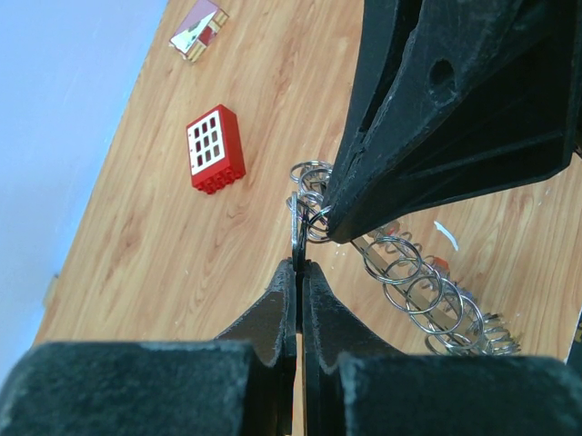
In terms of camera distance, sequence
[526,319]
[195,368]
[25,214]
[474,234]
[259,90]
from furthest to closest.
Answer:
[25,214]
[259,90]
[474,234]
[526,319]
[195,368]

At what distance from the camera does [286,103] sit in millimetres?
490

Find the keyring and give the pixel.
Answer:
[422, 292]

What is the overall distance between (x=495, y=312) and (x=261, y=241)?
9.94 inches

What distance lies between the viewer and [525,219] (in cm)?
31.4

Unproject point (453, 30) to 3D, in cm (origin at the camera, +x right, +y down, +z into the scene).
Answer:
(3.0, -3.5, 7.2)

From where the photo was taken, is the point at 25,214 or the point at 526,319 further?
the point at 25,214

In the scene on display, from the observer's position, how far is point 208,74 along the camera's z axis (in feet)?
1.94

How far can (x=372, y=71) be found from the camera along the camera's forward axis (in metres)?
0.10

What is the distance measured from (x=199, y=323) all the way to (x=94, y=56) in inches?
18.80

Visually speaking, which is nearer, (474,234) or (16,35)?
(474,234)

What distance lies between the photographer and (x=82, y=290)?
24.73 inches

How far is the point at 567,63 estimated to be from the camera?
7.5cm

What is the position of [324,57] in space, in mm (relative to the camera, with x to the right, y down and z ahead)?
(40, -194, 476)

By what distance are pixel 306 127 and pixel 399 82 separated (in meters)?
0.38

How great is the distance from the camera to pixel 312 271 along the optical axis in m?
0.13

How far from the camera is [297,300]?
0.11 metres

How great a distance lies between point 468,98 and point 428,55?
0.070 ft
